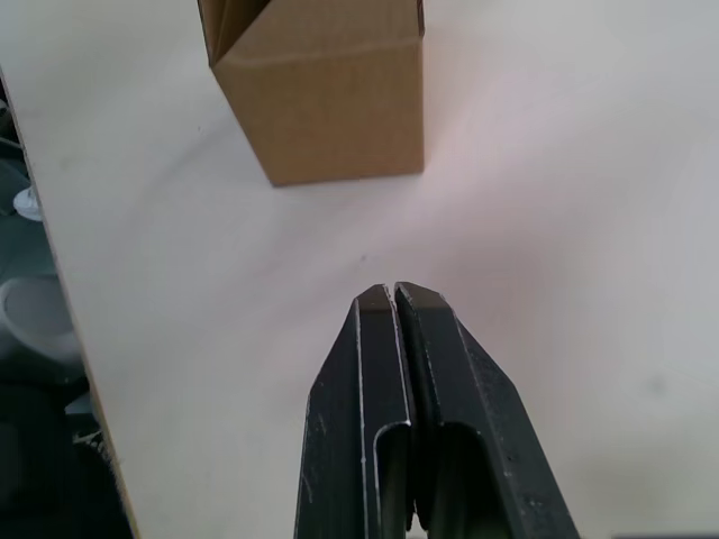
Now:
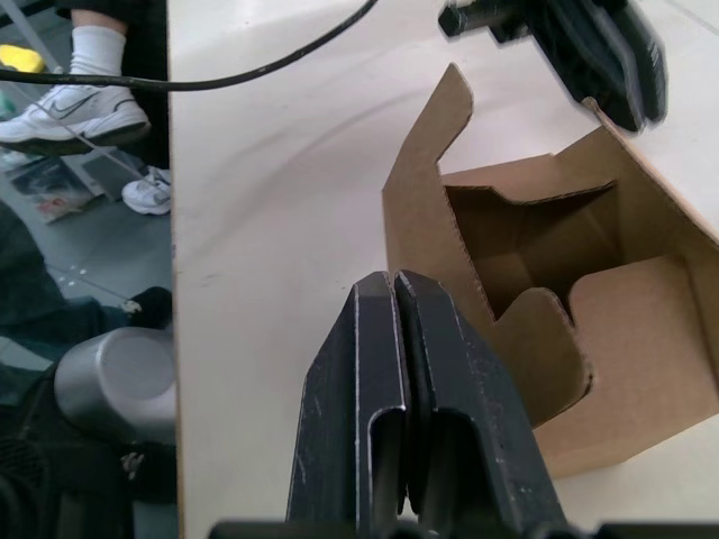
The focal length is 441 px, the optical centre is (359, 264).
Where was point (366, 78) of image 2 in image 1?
out of view
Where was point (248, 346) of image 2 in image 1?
[118, 205]
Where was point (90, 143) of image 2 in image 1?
out of view
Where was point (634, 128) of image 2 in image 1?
out of view
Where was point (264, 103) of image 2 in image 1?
out of view
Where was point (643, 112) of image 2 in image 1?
out of view
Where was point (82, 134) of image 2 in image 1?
out of view
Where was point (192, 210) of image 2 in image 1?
[34, 108]
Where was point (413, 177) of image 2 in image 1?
moved
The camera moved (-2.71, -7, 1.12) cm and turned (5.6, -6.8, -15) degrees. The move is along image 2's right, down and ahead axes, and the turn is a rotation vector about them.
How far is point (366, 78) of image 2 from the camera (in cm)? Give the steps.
Match in image 1: out of view, so can't triangulate
Estimated depth ≈ 29.9 cm
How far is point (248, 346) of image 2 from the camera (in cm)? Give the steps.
Match in image 1: (118, 205)
Lens distortion: small
Without the rotation = (118, 205) rotated by (-5.6, 6.8, 15) degrees = (200, 200)
Disparity in y = 200 − 346 = -146 px
Pixels from centre = 200 − 264 = -64 px
Depth = (focal length × move down − pixels from centre × move ahead) ÷ disparity = (441 × (-7) − (-64) × 1.12) ÷ (-146) = (-3087 − (-71.68)) ÷ (-146) = -3015.32 ÷ (-146) = 20.7 cm
